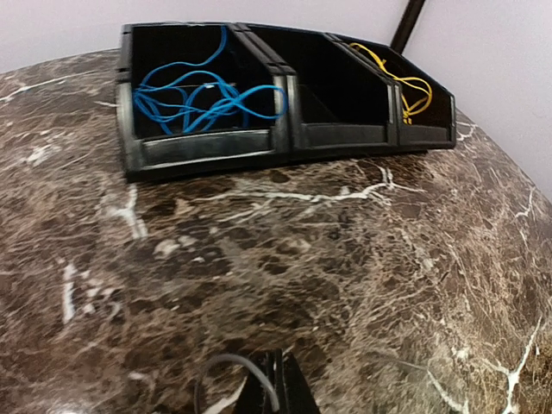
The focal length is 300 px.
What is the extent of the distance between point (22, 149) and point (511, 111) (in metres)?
0.806

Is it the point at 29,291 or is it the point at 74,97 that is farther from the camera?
the point at 74,97

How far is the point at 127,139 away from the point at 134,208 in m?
0.051

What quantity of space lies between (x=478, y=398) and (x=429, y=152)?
0.295m

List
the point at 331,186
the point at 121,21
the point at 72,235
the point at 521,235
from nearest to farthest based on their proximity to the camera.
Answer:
the point at 72,235
the point at 331,186
the point at 521,235
the point at 121,21

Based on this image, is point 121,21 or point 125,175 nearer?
point 125,175

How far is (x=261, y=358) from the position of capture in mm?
149

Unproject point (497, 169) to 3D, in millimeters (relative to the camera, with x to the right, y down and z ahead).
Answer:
(371, -63, 379)

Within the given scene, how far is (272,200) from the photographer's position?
9.00 inches

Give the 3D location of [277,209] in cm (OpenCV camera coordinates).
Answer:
(0.6, 0.1, 22.4)

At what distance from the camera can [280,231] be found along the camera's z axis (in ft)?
0.691

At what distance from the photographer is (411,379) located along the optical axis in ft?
0.500

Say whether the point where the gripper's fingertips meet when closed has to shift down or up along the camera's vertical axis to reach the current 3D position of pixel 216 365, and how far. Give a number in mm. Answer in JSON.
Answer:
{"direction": "down", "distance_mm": 30}

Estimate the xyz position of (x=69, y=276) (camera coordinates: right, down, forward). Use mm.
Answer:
(-124, 42, 152)

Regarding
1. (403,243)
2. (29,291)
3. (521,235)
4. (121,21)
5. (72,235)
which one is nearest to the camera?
(29,291)

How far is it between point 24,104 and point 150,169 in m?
0.238

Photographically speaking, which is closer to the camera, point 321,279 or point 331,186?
point 321,279

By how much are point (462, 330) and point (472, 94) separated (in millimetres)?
595

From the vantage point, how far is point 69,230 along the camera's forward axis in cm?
17.1

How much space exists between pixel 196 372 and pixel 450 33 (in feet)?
2.605

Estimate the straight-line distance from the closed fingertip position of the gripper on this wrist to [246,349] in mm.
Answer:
66

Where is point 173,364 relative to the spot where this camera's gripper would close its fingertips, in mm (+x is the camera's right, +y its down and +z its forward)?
(-53, 29, 44)

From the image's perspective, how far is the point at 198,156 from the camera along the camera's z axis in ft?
0.641

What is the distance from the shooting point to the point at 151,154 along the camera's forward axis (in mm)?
180

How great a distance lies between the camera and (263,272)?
0.186m

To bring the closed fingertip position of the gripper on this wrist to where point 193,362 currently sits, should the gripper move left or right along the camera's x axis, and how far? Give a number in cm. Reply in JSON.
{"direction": "left", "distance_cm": 4.3}

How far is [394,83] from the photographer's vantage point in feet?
0.838
